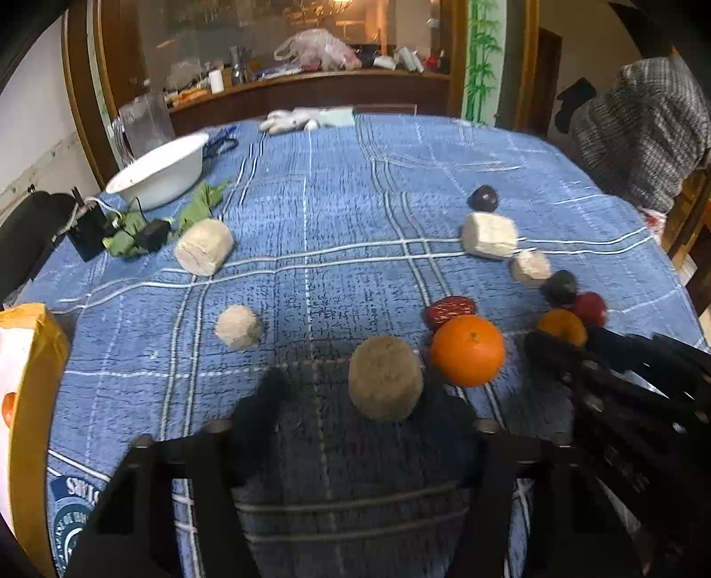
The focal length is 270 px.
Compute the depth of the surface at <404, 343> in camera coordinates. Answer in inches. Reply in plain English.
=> The surface at <404, 343> appears at a camera distance of 4.0 in.
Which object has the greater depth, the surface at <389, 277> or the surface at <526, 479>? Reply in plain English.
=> Given the surface at <389, 277> and the surface at <526, 479>, the farther one from the lens is the surface at <389, 277>.
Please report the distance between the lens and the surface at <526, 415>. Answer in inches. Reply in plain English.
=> In this image, the depth of the surface at <526, 415> is roughly 4.0 in.
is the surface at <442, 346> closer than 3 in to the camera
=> No.
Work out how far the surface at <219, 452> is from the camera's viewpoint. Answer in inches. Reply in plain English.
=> The estimated depth of the surface at <219, 452> from the camera is 2.5 in.
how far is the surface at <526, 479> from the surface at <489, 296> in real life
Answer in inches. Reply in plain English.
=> Going straight from the surface at <489, 296> to the surface at <526, 479> covers 4.1 in.
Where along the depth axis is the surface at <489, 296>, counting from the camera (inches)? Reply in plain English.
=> Along the camera's viewing axis, the surface at <489, 296> is 5.8 in out.
